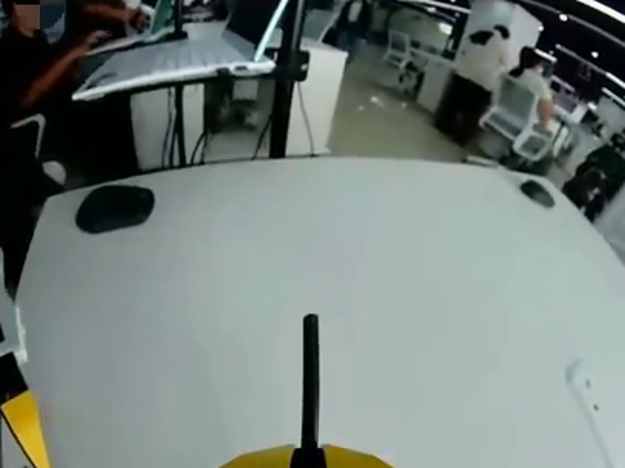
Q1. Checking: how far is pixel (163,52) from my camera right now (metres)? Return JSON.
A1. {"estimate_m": 0.454}

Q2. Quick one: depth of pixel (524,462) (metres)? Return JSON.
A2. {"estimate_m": 0.192}

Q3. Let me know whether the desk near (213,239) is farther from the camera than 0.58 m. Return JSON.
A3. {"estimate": false}

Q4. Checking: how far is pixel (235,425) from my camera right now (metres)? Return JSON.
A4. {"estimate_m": 0.194}

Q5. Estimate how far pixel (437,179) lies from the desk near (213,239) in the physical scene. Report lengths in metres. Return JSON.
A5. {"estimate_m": 0.411}

